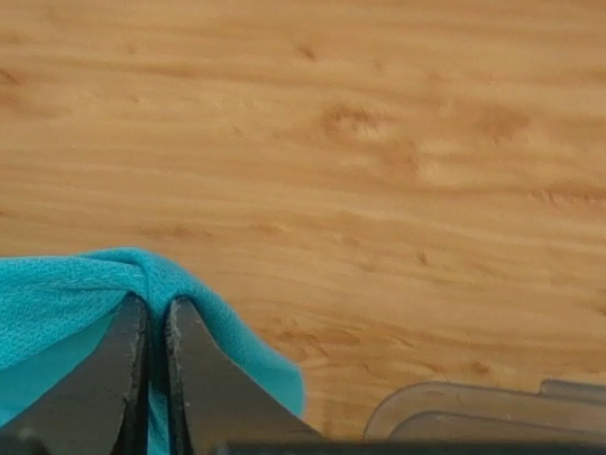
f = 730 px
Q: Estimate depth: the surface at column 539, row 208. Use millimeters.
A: 564 millimeters
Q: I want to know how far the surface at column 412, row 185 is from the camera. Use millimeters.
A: 565 millimeters
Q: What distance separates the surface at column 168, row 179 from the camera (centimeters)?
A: 55.1 centimeters
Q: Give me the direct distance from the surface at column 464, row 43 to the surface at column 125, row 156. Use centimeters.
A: 29.1 centimeters
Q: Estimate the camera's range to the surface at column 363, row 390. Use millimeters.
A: 499 millimeters
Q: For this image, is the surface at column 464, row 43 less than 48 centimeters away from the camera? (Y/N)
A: N
